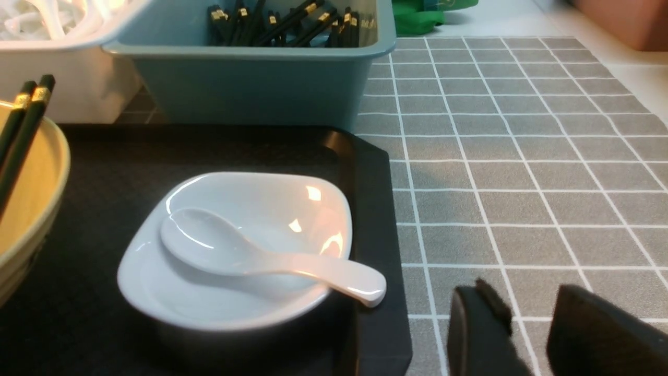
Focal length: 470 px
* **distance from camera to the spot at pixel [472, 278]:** 28.8cm.
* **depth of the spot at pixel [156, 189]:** 35.2cm.
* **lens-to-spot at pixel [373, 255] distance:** 26.8cm.
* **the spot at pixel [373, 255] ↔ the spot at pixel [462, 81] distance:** 28.6cm.
